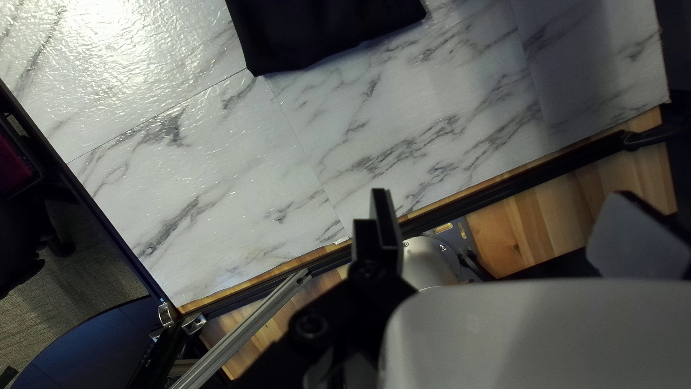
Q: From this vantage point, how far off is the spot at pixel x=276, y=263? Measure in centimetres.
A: 58 cm
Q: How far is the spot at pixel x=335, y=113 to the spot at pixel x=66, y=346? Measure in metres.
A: 0.88 m
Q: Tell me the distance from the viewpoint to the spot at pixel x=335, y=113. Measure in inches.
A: 20 in
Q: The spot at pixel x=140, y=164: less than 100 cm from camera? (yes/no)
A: yes
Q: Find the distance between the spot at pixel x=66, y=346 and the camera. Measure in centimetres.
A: 90 cm
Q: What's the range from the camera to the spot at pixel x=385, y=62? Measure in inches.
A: 19 in
